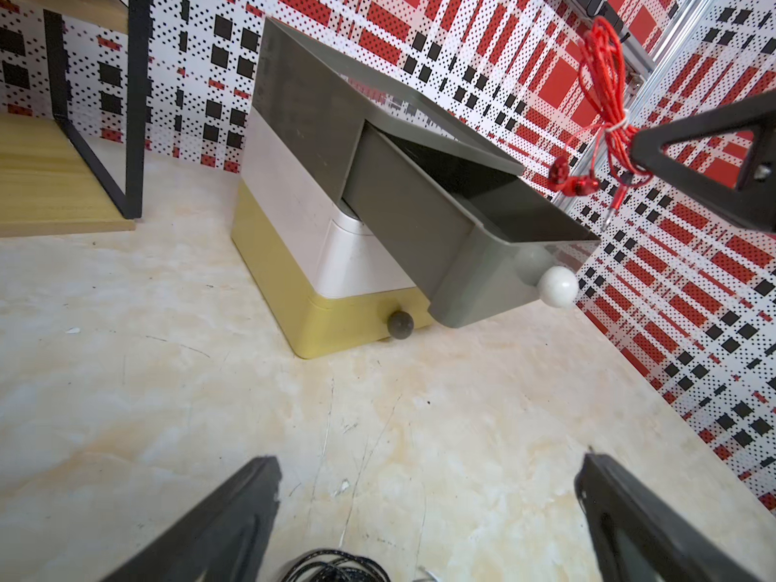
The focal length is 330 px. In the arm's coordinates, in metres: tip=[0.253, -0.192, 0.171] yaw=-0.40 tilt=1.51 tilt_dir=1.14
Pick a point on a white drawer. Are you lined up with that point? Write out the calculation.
White drawer: at (286, 166)
Spot straight below the gripper: below the image
Offset right in the image ≈ -0.126 m
Offset up in the image ≈ 0.238 m
Image right, in the arm's axes = (cos(yaw), sin(yaw)) = (cos(-0.40), sin(-0.40)) = (0.921, -0.389)
Image up, in the arm's axes = (-sin(yaw), cos(yaw)) = (0.389, 0.921)
Move = offset right × image right + offset up × image up = -0.126 × (0.921, -0.389) + 0.238 × (0.389, 0.921) = (-0.023, 0.268) m
Target = tip + move = (0.253, -0.192) + (-0.023, 0.268) = (0.230, 0.076) m
Length of the move = √((-0.023)² + 0.268²) = 0.269 m
Lined up (within 0.02 m)? 0.269 ≥ 0.02, so no
